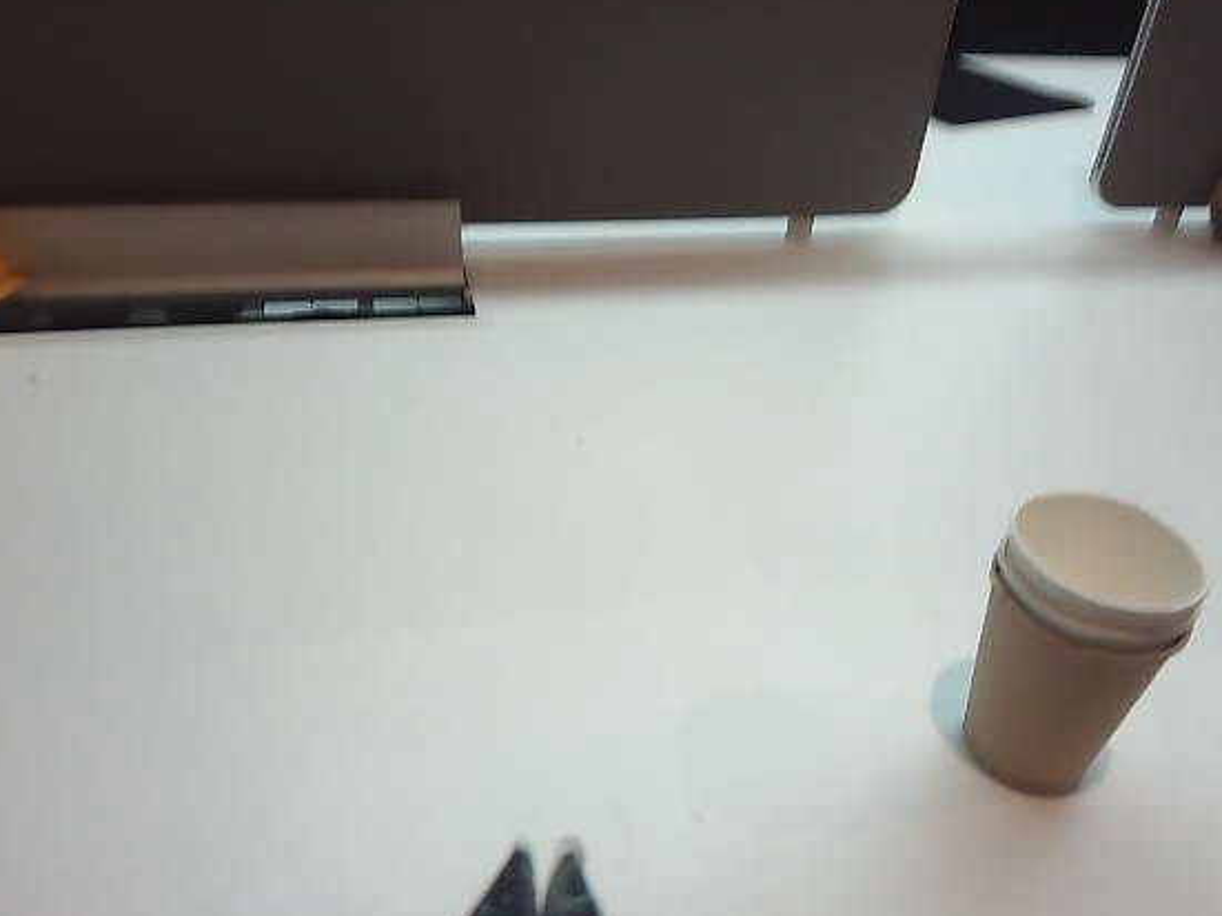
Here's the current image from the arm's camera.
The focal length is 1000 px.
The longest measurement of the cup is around 5.1 inches.
